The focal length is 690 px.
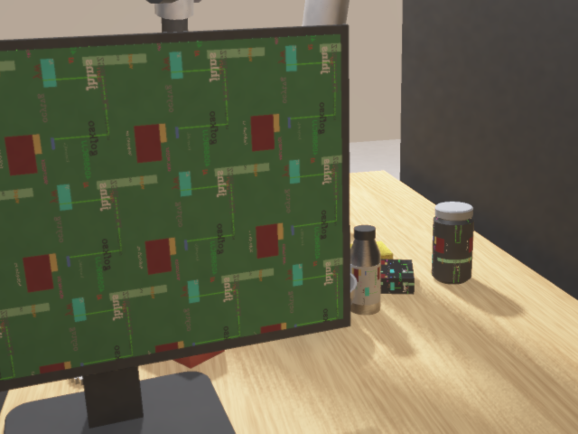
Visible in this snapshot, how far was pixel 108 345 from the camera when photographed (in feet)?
2.194

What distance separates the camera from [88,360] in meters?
0.665

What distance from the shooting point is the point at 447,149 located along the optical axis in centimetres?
149.6

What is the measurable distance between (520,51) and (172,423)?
843mm

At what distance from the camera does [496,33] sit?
1.242 meters

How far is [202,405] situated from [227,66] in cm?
35.3

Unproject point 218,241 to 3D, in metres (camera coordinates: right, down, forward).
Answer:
(-0.070, 0.024, 0.678)

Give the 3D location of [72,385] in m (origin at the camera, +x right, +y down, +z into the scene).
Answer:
(-0.251, 0.195, 0.797)

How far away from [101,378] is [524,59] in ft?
2.813

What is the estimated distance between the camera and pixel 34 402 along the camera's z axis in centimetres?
74.5

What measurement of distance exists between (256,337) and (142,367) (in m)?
0.190

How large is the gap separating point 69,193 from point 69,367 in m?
0.171

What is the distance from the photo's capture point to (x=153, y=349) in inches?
26.97

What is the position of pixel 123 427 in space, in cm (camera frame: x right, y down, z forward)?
(-16.8, 21.2, 69.6)

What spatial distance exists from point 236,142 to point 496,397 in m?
0.392

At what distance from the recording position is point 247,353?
0.860 meters

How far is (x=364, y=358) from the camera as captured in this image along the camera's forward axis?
83.8 cm

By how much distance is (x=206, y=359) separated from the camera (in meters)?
0.843
